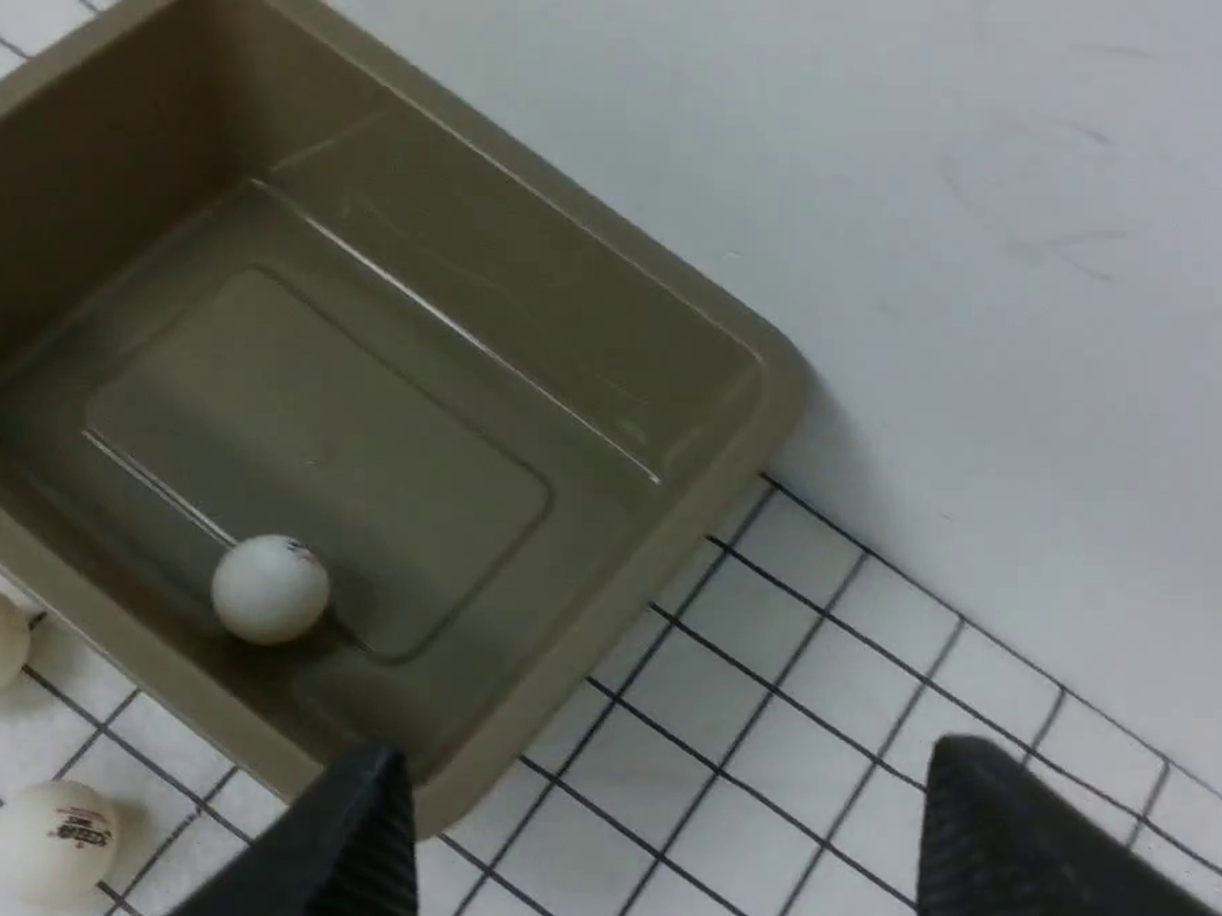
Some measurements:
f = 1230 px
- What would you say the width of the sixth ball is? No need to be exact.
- The estimated width of the sixth ball is 4 cm.
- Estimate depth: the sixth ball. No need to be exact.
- The camera sees the sixth ball at a depth of 44 cm.
